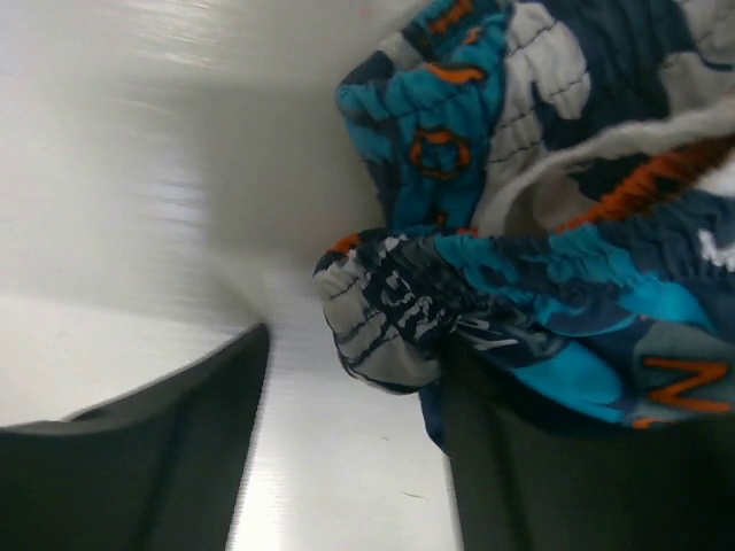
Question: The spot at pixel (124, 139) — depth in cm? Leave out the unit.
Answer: 11.0

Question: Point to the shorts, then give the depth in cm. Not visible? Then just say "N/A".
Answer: (392, 317), 11.1 centimeters

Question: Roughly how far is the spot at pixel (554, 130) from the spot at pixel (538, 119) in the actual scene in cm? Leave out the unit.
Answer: 0.4

